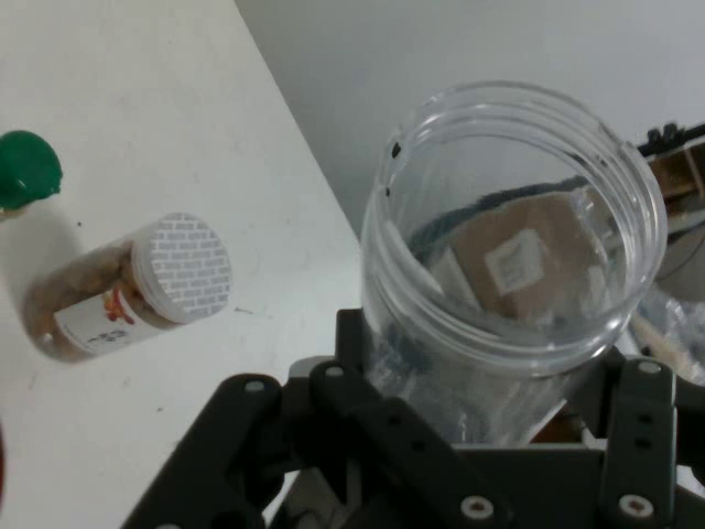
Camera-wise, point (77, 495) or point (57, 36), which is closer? point (77, 495)
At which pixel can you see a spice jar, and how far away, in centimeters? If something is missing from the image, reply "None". (132, 292), 37.3 centimeters
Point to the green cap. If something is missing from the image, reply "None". (25, 166)
